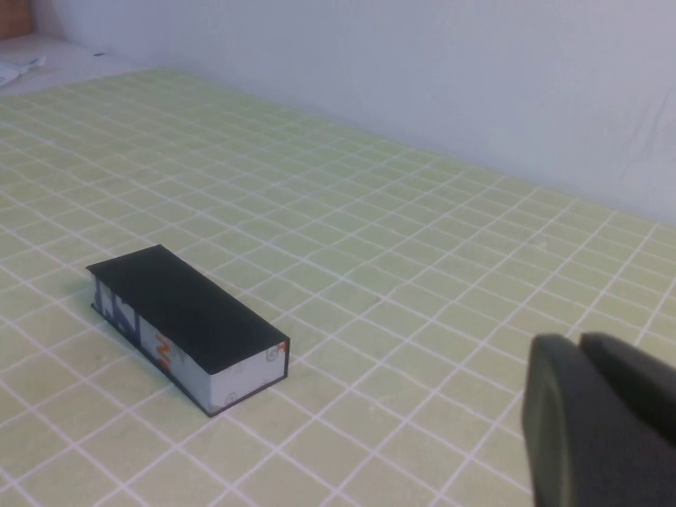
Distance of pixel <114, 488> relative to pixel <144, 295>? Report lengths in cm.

Just about 14.7 centimetres.

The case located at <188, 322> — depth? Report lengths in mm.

About 452 millimetres from the camera.

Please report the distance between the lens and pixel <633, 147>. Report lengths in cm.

I'd say 75.2 centimetres.

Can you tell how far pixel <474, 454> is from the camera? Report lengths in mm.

That's 424 millimetres.

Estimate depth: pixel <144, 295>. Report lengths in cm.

Somewhere near 47.9 centimetres.

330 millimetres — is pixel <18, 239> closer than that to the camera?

No

